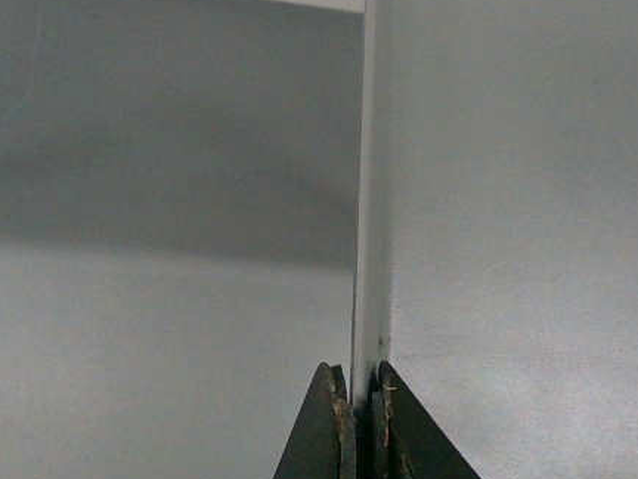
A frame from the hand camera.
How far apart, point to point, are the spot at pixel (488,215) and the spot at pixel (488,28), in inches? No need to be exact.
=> 2 inches
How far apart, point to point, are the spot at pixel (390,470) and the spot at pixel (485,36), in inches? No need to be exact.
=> 4 inches
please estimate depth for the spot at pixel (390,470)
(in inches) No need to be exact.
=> 3 inches
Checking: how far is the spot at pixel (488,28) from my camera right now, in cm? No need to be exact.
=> 13 centimetres
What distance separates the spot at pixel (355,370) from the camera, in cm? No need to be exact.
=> 9 centimetres
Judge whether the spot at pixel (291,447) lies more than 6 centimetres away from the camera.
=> Yes
